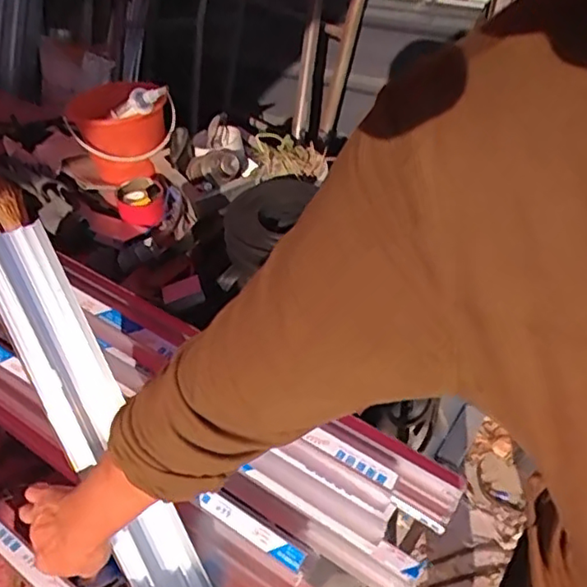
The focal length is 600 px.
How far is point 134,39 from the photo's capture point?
7.235 feet

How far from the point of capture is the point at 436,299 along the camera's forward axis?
25.8 cm

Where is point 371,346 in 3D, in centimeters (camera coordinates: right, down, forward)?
(3.8, 2.6, 29.1)

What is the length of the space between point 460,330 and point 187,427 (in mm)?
216

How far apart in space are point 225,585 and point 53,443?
32.8 centimetres

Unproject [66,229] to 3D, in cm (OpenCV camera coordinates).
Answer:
(-45.9, -12.9, 121.7)

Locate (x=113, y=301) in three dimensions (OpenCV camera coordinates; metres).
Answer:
(-0.255, 0.011, 0.850)

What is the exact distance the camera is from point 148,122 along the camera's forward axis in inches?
49.62

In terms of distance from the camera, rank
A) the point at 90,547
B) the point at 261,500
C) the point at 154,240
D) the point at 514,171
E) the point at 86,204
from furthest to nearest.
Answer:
the point at 86,204
the point at 154,240
the point at 261,500
the point at 90,547
the point at 514,171

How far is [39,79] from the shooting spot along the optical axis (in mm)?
2315

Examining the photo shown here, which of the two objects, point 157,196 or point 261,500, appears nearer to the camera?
point 261,500

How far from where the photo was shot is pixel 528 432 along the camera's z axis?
273 millimetres

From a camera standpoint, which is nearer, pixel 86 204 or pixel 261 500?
pixel 261 500

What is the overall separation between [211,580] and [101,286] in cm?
42.5

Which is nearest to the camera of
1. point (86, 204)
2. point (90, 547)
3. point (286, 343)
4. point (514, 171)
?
point (514, 171)

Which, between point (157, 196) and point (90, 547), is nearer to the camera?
point (90, 547)

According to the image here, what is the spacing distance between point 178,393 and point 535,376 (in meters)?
0.236

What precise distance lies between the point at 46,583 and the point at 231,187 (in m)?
0.797

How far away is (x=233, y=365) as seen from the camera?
1.163ft

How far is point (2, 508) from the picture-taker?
2.604 ft

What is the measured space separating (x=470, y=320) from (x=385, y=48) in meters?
1.878

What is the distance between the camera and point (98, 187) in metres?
1.324

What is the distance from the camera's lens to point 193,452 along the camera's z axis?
0.418 metres
